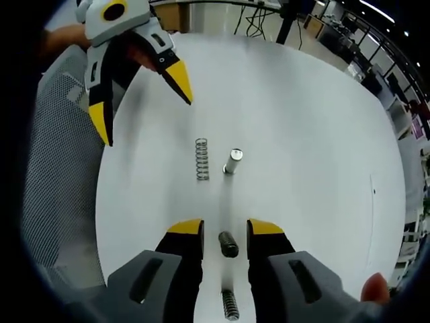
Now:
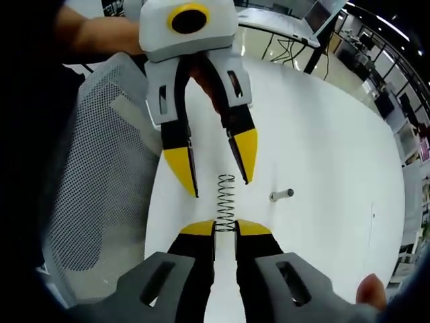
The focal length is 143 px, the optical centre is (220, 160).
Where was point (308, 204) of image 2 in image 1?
[282, 178]
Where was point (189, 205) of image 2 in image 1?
[127, 184]
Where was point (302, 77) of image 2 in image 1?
[270, 46]
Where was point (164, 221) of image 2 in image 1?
[106, 204]
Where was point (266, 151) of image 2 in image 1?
[217, 115]
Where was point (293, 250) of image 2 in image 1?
hidden
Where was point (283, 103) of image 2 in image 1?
[243, 68]
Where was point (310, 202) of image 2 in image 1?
[285, 175]
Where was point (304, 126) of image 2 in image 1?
[270, 88]
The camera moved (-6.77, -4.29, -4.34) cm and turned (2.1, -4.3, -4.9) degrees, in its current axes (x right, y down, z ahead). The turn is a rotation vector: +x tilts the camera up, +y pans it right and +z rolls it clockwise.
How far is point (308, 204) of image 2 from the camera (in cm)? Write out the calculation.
Same point in image 1: (282, 178)
Lens distortion: too large to triangulate
Estimated depth ~ 22.0 cm
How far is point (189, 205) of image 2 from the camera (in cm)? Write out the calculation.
Same point in image 1: (127, 184)
Lens distortion: too large to triangulate
Estimated depth ~ 21.2 cm
